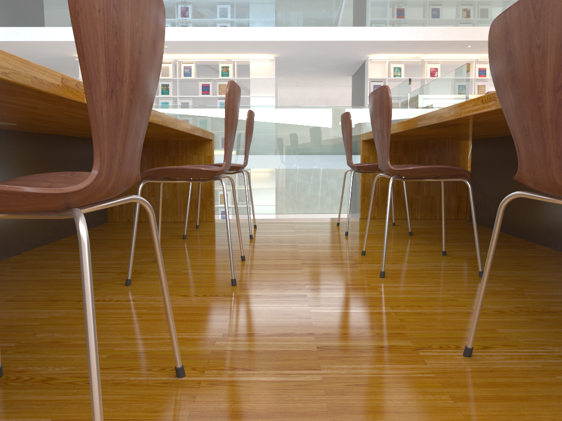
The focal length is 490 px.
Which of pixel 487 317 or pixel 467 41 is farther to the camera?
pixel 467 41

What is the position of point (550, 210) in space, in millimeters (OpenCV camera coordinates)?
(1295, -1, 2342)

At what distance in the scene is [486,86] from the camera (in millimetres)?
9194

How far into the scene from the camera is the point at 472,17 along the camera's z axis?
26.0 ft

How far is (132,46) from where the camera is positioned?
657 millimetres

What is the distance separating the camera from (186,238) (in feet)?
8.68

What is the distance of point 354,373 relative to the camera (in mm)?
973

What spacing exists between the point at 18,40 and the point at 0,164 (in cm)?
705

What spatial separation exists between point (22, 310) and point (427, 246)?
1775 millimetres

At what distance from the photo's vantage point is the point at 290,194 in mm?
3493

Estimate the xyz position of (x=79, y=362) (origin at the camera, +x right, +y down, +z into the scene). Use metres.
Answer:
(-0.43, 0.32, 1.03)

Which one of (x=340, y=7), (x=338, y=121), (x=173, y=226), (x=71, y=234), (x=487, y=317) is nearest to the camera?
(x=487, y=317)

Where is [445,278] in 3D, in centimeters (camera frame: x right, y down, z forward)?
(59, 24, 174)

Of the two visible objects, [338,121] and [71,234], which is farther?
[338,121]

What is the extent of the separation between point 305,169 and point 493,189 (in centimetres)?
124

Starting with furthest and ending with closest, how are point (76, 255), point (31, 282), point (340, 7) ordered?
point (340, 7)
point (76, 255)
point (31, 282)

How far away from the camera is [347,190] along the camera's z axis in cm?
353

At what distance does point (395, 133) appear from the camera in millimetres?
2472

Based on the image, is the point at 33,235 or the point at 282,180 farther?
the point at 282,180

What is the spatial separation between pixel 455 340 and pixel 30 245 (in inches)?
77.6

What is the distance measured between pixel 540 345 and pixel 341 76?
35.2 feet

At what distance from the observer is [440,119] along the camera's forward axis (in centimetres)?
173

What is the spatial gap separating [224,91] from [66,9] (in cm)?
290
